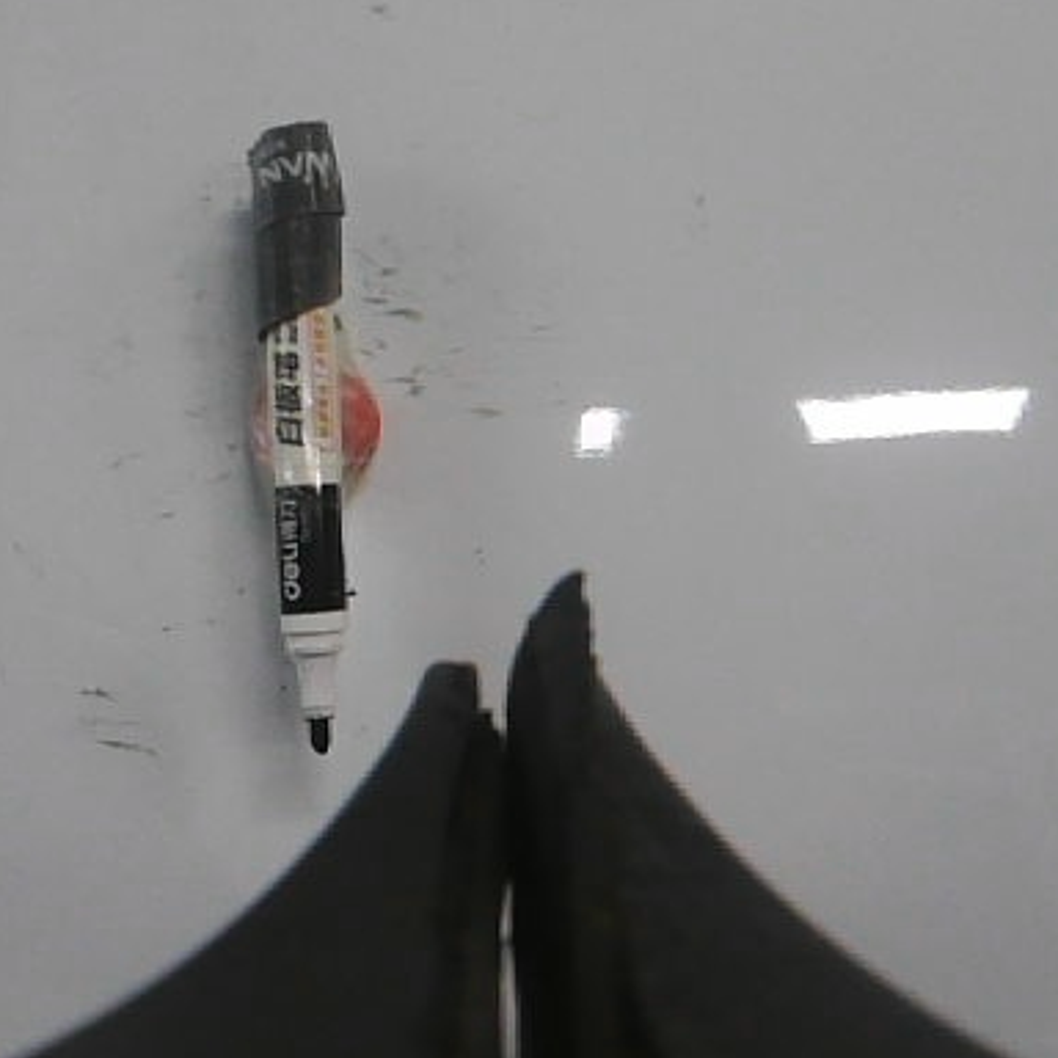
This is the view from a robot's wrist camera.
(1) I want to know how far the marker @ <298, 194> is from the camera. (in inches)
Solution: 11.6 in.
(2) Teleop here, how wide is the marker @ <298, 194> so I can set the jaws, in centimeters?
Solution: 1.7 cm.
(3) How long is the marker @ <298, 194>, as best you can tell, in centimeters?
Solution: 13.9 cm.
